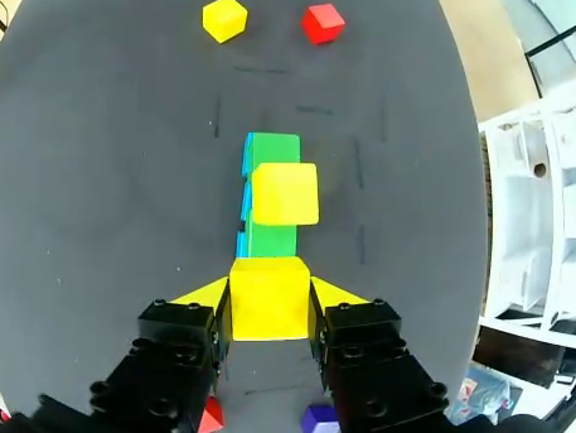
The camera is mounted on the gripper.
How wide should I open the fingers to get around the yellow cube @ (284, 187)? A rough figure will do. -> 3 cm
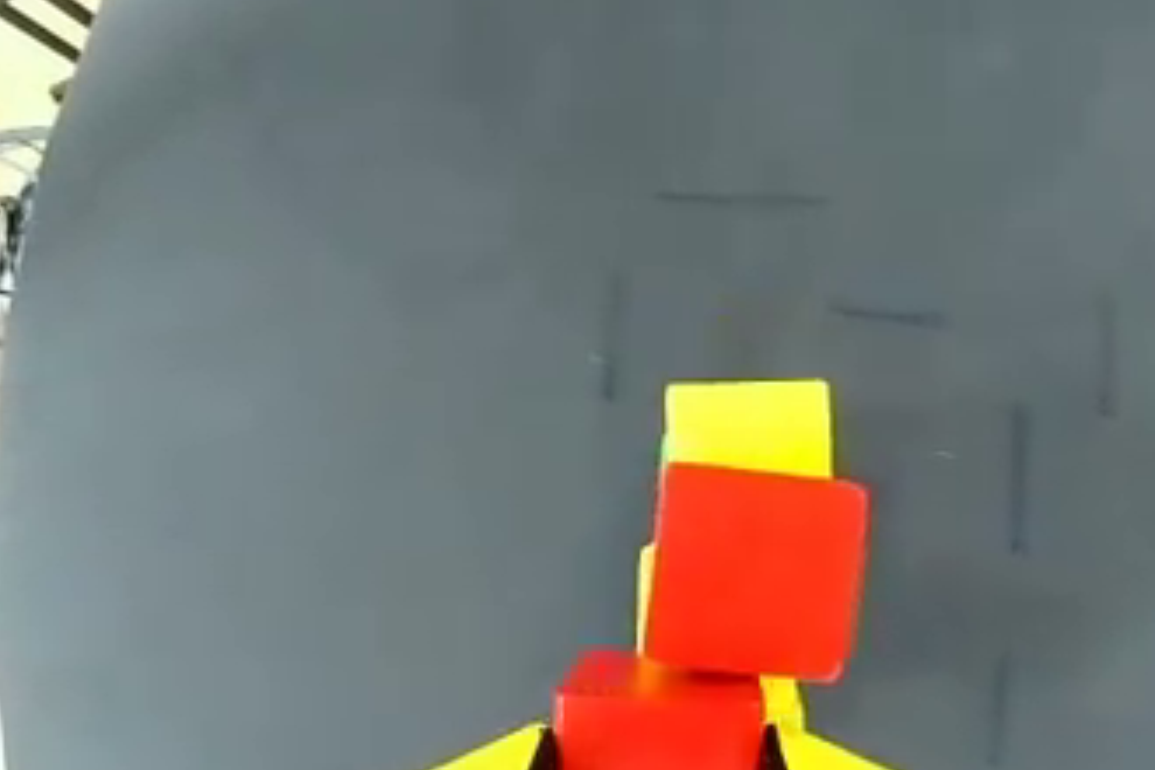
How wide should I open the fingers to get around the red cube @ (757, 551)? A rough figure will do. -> 3 cm
